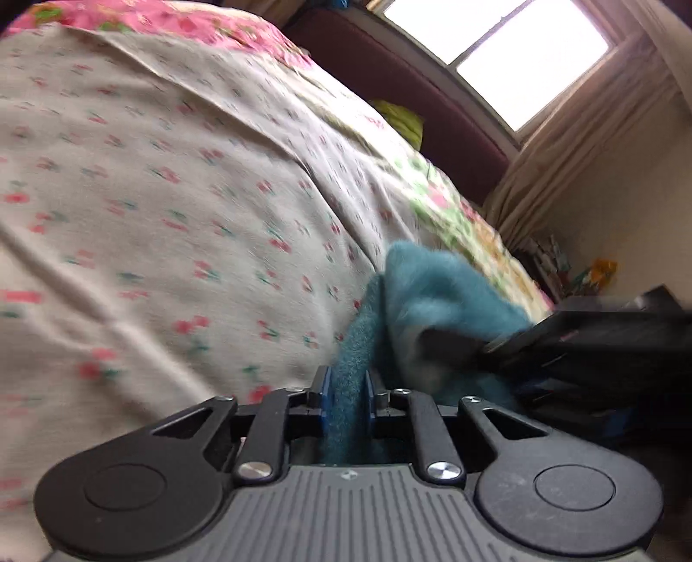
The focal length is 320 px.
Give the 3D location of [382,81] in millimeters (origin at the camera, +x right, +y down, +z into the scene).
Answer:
(192, -1266, 1544)

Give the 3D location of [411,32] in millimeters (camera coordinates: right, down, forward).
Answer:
(419, -1779, 1562)

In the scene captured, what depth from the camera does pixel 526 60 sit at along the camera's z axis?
147.8 centimetres

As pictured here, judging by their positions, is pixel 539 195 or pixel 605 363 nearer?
pixel 605 363

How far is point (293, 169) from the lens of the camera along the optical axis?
22.9cm

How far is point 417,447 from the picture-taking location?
0.227 ft

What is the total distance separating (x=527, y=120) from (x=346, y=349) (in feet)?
7.73

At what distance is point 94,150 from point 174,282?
106mm

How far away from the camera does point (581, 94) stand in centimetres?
128.3

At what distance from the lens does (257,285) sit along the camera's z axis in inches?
5.99

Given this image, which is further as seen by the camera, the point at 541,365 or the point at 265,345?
the point at 265,345

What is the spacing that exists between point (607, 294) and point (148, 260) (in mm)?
1987

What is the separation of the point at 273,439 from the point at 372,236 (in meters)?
0.24

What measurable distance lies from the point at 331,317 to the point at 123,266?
0.12 m

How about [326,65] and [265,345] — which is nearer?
[265,345]

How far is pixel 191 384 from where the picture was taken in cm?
10.2

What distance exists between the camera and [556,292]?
140.2 centimetres

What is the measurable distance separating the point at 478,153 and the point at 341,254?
6.143ft

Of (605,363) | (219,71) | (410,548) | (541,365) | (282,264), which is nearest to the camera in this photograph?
(410,548)

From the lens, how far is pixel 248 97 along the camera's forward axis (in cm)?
25.3

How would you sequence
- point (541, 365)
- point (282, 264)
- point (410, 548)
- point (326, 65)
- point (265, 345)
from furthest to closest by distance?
point (326, 65) → point (282, 264) → point (265, 345) → point (541, 365) → point (410, 548)

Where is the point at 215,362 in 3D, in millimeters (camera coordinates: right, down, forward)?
(-51, 24, 115)

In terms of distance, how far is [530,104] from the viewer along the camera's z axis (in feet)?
5.44
